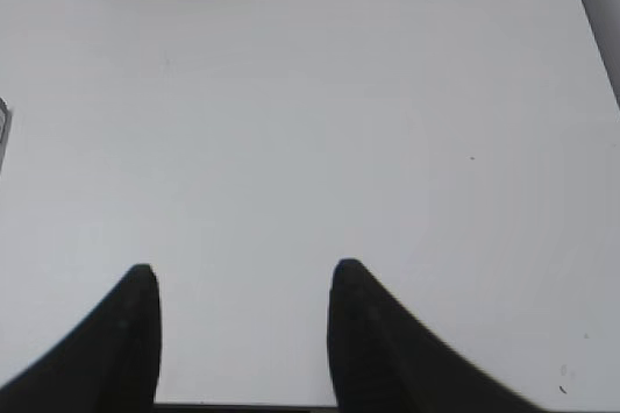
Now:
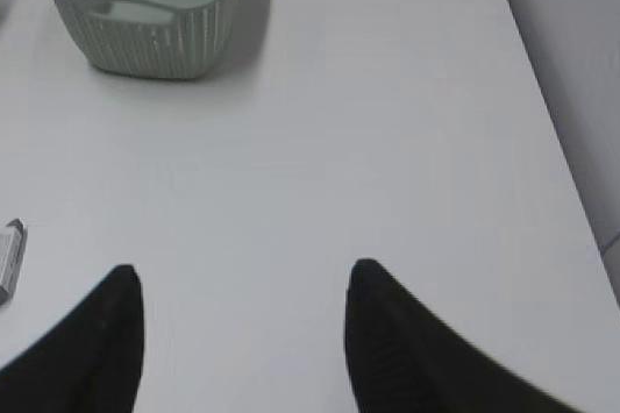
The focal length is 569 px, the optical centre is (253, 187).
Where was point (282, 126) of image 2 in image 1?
[287, 8]
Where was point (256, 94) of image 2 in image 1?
out of view
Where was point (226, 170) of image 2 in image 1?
[226, 53]
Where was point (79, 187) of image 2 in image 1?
[67, 69]
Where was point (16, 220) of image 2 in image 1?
out of view
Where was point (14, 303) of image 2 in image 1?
[0, 185]
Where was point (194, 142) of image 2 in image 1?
[192, 24]
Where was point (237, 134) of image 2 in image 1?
[239, 16]
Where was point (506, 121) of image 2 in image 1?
[531, 6]
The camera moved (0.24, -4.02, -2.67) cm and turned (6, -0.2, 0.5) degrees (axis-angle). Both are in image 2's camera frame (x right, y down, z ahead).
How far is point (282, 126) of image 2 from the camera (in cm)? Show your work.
Match in image 1: (287, 8)
Lens distortion: small
Corrected for the turn = (287, 8) rotated by (-6, 0.2, -0.5) degrees = (287, 71)
Shift in y = 71 - 126 = -55 px
Pixels from centre = 71 - 187 = -116 px
Depth = (focal length * move down - pixels from centre * move ahead) / shift = (569 * (-4.02) - (-116) * (-2.67)) / (-55) = (-2287.38 - 309.72) / (-55) = -2597.1 / (-55) = 47.2 cm
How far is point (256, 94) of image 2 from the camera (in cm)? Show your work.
Match in image 1: out of view, so can't triangulate
Depth ~ 50.0 cm
